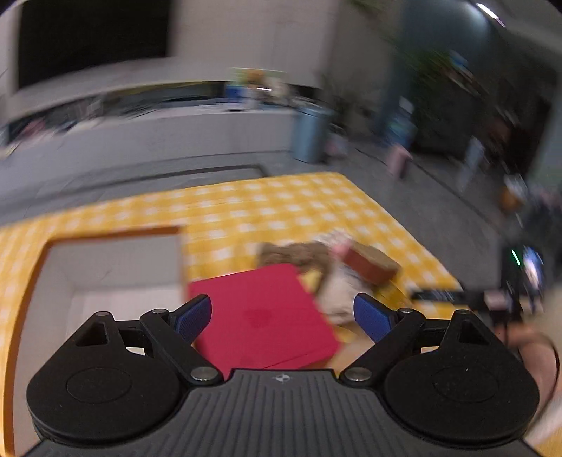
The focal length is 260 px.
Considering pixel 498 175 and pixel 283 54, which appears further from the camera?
pixel 498 175

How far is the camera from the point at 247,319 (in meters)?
0.21

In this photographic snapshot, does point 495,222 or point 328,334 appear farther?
point 495,222

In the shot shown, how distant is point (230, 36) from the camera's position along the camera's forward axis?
1.38 m

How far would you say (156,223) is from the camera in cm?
47.1

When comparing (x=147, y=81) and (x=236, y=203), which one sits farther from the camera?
(x=147, y=81)

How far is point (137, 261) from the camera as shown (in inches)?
12.55

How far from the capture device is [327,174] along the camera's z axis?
73.9cm

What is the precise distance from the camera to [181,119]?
4.688 ft

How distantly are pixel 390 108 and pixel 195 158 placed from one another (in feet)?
6.47

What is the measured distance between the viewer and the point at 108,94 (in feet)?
4.19

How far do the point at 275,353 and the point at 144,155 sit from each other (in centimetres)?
165.9

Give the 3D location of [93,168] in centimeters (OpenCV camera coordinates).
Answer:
(-122.2, -43.3, 133.1)

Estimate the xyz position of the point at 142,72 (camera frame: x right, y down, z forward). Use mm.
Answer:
(-925, -1069, 1299)

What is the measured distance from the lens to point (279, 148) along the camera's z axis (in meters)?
1.85

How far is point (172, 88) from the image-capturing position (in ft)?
4.86

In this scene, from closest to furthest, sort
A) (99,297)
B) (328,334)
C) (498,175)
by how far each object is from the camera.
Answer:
(328,334)
(99,297)
(498,175)

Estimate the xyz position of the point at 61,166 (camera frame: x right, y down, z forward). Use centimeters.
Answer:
(-142.9, -44.5, 120.1)

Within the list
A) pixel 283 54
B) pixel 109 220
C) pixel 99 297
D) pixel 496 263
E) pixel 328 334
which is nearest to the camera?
pixel 328 334

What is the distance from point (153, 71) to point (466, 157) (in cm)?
376.2

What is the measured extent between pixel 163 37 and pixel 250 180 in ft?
4.42

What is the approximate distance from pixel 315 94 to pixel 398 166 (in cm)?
88.8

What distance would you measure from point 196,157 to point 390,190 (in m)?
1.33
